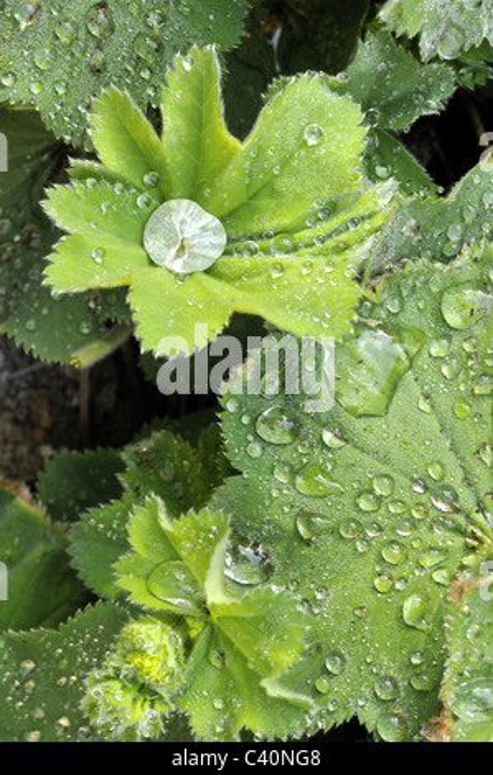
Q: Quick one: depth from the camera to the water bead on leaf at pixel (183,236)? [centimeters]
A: ~15.0 cm
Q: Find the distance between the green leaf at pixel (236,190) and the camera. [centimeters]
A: ~15.1 cm
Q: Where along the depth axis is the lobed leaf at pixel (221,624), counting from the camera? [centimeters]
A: ~14.9 cm
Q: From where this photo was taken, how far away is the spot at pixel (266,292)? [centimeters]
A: ~14.7 cm
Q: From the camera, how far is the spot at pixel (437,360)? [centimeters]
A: ~15.8 cm
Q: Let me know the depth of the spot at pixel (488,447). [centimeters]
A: ~15.8 cm
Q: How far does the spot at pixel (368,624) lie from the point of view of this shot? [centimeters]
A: ~15.7 cm
